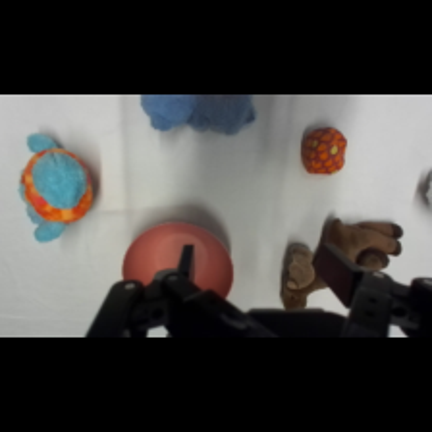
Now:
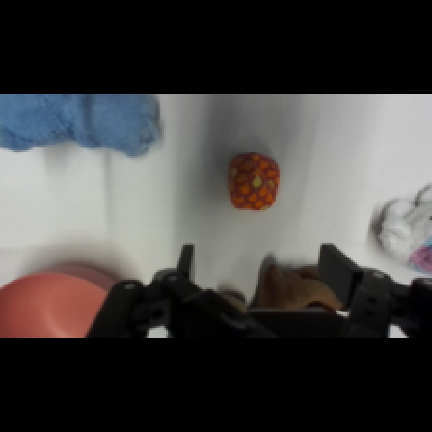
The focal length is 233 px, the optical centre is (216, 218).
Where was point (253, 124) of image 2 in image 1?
[324, 104]
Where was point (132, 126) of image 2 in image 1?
[240, 109]
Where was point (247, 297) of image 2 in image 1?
[311, 249]
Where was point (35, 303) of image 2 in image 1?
[149, 252]
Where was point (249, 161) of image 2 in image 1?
[328, 133]
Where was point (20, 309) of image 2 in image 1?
[141, 255]
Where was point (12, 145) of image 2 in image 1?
[162, 126]
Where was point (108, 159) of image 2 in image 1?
[211, 137]
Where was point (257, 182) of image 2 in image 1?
[334, 150]
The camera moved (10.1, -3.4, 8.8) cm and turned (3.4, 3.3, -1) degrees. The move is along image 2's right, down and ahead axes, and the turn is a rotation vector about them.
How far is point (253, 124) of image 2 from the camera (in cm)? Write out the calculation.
Match in image 1: (324, 104)
Lens distortion: small
Corrected for the turn = (324, 104) rotated by (-3.4, -3.3, 1) degrees = (307, 125)
Parallax in x = 307 - 253 = 54 px
Pixels from centre = 307 - 216 = 91 px
Depth = (focal length · move right - pixels from centre · move ahead) / parallax = (233 · 10.1 - 91 · 8.8) / 54 = (2353.3 - 800.8) / 54 = 1552.5 / 54 = 28.8 cm
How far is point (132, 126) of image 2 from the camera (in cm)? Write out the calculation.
Match in image 1: (240, 109)
Lens distortion: small
Corrected for the turn = (240, 109) rotated by (-3.4, -3.3, 1) degrees = (228, 126)
Parallax in x = 228 - 132 = 96 px
Pixels from centre = 228 - 216 = 12 px
Depth = (focal length · move right - pixels from centre · move ahead) / parallax = (233 · 10.1 - 12 · 8.8) / 96 = (2353.3 - 105.6) / 96 = 2247.7 / 96 = 23.4 cm
